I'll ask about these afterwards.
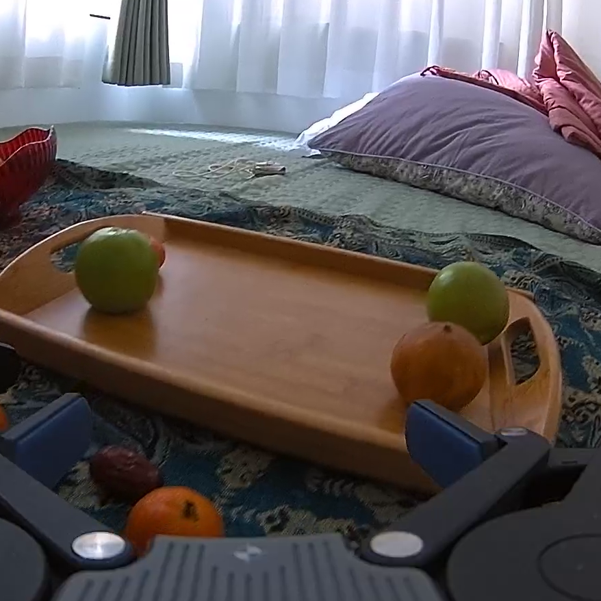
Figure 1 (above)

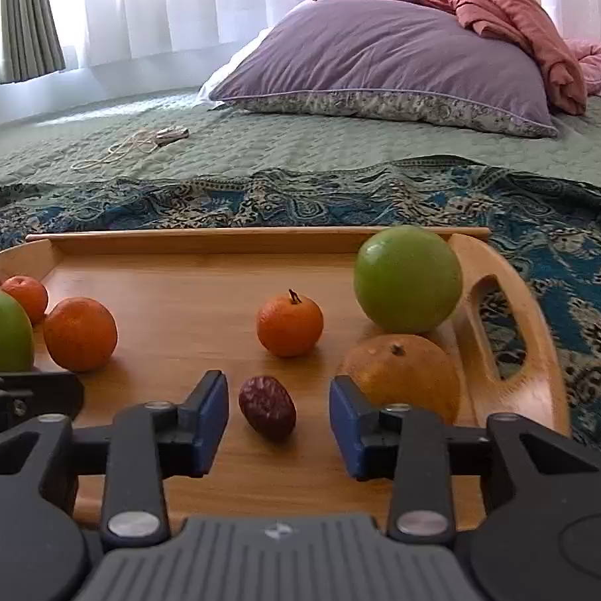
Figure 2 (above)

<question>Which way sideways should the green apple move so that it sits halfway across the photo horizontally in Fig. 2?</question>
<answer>Left</answer>
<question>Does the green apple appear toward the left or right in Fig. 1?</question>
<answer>Left</answer>
